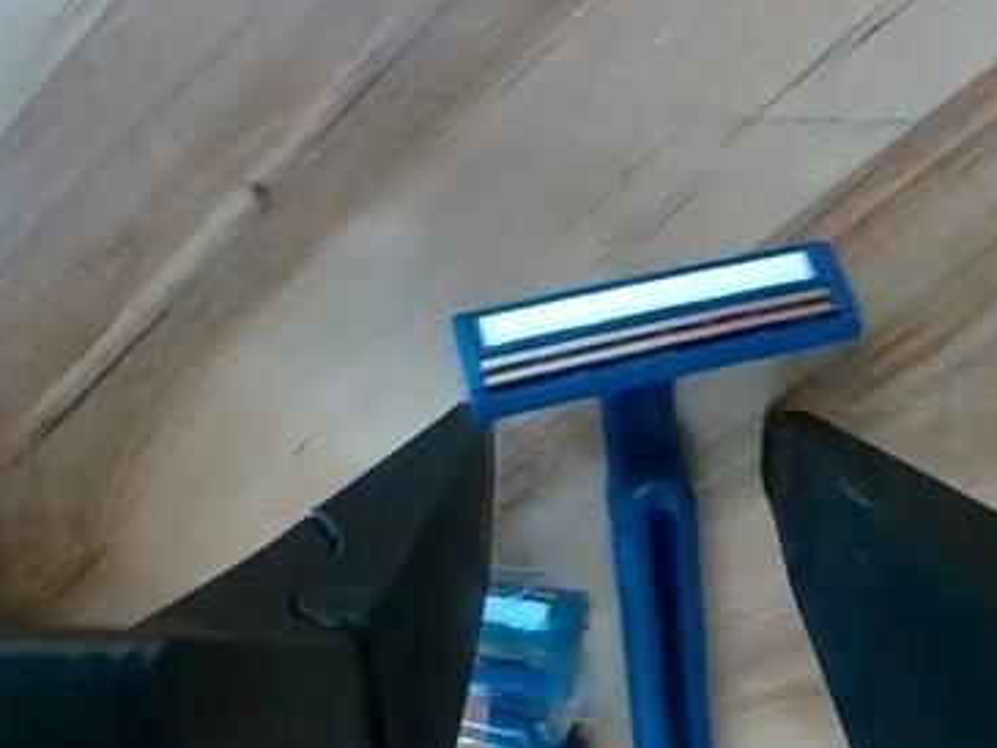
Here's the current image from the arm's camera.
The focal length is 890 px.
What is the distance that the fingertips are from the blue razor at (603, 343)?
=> 20 mm.
